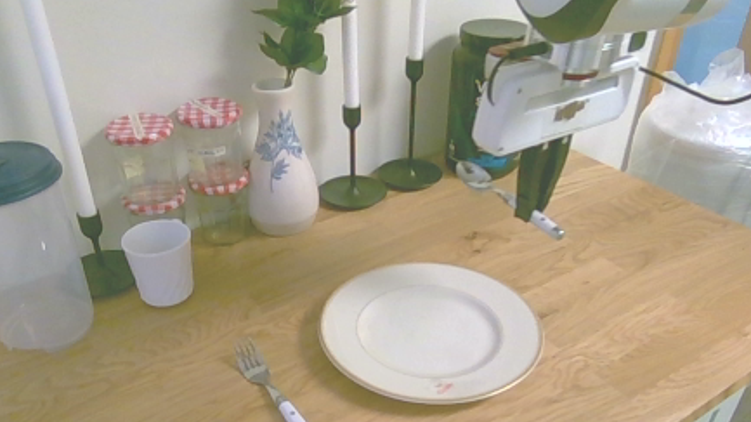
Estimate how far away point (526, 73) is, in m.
0.64
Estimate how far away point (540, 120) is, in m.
0.67
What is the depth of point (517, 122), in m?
0.66
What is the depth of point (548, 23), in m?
0.52
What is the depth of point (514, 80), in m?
0.63
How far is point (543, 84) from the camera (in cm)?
64.8
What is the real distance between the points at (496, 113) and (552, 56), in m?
0.07
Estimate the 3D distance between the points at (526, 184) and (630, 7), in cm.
25.9
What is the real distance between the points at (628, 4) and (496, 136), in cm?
17.4
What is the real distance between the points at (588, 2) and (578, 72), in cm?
16.1
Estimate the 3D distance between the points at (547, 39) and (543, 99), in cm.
13.3
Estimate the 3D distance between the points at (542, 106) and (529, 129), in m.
0.02
